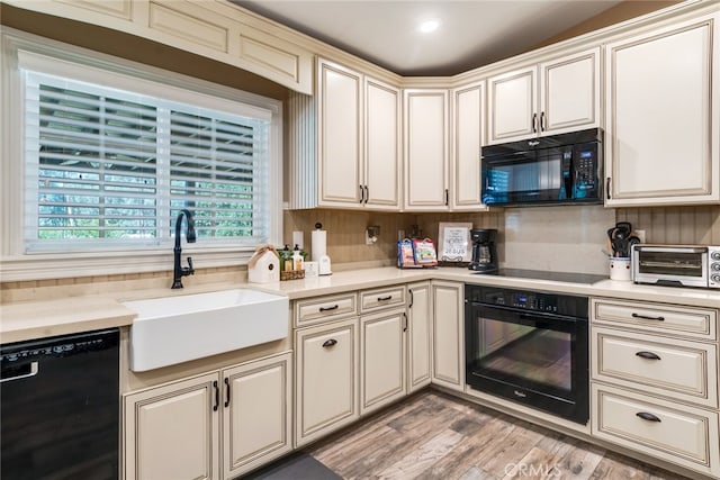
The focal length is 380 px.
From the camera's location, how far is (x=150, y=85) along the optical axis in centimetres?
205

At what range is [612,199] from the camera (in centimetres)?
230

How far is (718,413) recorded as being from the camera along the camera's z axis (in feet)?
5.78

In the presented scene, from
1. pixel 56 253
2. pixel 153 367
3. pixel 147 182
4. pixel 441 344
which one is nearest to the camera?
pixel 153 367

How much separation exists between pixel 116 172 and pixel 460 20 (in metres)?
2.29

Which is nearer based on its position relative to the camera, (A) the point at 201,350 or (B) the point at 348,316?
(A) the point at 201,350

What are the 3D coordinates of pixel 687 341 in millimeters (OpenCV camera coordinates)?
(1577, 487, 1829)

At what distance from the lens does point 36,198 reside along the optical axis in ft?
5.79

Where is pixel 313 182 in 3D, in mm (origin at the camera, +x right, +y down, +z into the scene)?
(-306, -376, 2494)

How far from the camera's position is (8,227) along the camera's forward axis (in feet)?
5.51

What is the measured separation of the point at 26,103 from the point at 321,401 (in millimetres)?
2033

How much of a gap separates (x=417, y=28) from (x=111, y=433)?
278 centimetres

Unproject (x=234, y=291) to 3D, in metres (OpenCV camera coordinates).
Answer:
(-0.73, 0.30, 2.20)

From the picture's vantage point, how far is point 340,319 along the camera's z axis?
7.26 ft

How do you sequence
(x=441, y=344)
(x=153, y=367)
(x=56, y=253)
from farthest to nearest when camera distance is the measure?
(x=441, y=344) → (x=56, y=253) → (x=153, y=367)

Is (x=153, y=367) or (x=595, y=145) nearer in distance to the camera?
(x=153, y=367)

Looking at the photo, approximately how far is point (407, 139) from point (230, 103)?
4.44ft

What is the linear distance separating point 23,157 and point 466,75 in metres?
2.76

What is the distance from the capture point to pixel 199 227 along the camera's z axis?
232cm

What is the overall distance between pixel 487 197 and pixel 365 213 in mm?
985

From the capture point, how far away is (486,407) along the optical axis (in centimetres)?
260

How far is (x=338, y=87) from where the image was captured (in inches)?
102

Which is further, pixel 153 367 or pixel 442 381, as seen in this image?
pixel 442 381
